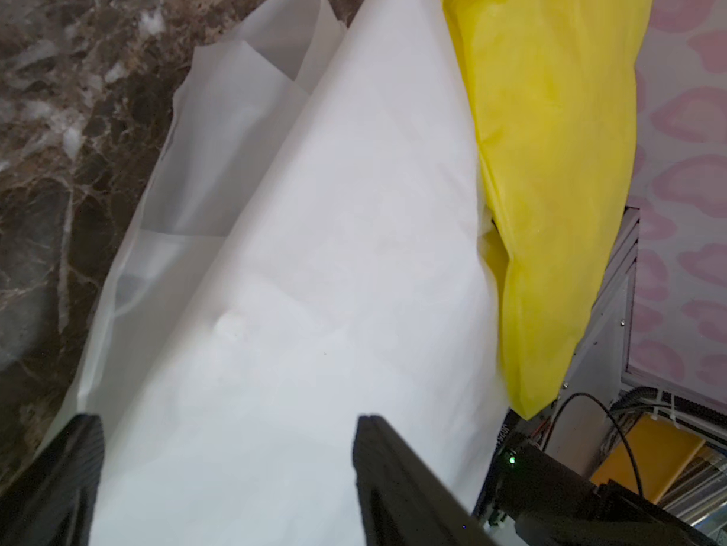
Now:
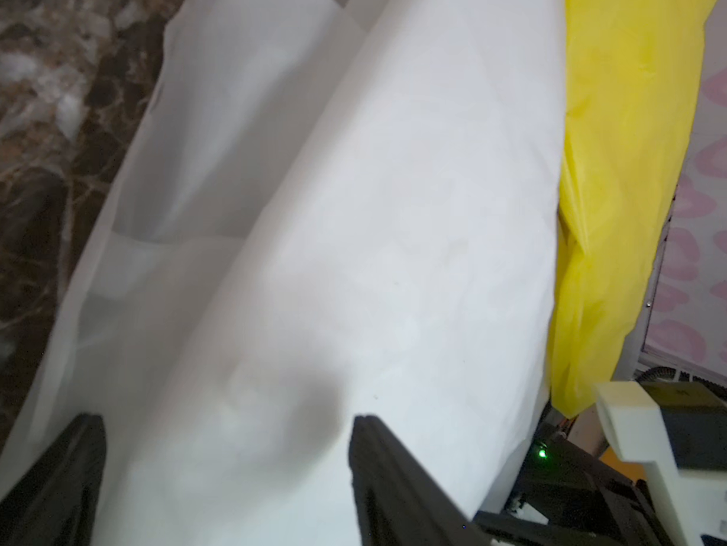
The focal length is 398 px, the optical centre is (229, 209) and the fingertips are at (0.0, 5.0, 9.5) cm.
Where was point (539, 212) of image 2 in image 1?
[457, 221]
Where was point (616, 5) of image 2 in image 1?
[516, 59]
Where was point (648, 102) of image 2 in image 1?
[564, 134]
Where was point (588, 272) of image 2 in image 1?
[524, 278]
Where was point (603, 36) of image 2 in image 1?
[508, 79]
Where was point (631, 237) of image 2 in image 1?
[566, 248]
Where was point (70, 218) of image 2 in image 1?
[70, 215]
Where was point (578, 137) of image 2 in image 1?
[496, 161]
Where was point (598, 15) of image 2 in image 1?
[498, 64]
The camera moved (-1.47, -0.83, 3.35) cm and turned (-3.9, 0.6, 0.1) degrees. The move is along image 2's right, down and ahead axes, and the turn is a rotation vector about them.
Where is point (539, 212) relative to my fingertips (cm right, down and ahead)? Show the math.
Match in image 1: (457, 221)
Lens distortion: small
With the camera's turn undone = (457, 221) rotated by (3.9, -0.6, -0.1) degrees = (452, 194)
Disparity in x = 452 - 539 = -87 px
Pixels from centre = 452 - 229 = 223 px
Depth = (focal length * move right - pixels from centre * move ahead) / disparity = (398 * (-1.47) - 223 * 3.35) / (-87) = (-585.06 - 747.05) / (-87) = -1332.11 / (-87) = 15.3 cm
Right of the camera = (x - centre x) * depth / focal length = (539 - 229) * 15.3 / 398 = 11.9 cm
Down from the camera = (y - centre y) * depth / focal length = (212 - 209) * 15.3 / 398 = 0.1 cm
Offset = (right, down, depth) - fingertips = (11.9, 0.1, 15.3) - (0.0, 5.0, 9.5) = (11.9, -4.9, 5.8) cm
Is that point where the fingertips would close? no
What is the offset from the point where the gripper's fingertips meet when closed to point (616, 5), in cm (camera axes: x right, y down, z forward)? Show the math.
Match in image 1: (516, 59)
Lens distortion: small
With the camera's turn undone = (516, 59) rotated by (3.9, -0.6, -0.1) degrees = (518, 28)
Disparity in x = 518 - 616 = -98 px
Pixels from centre = 518 - 229 = 289 px
Depth = (focal length * move right - pixels from centre * move ahead) / disparity = (398 * (-1.47) - 289 * 3.35) / (-98) = (-585.06 - 968.15) / (-98) = -1553.21 / (-98) = 15.8 cm
Right of the camera ~ 15.5 cm
Down from the camera ~ -7.6 cm
Offset = (right, down, depth) - fingertips = (15.5, -7.6, 15.8) - (0.0, 5.0, 9.5) = (15.5, -12.6, 6.3) cm
Is that point where the fingertips would close? no
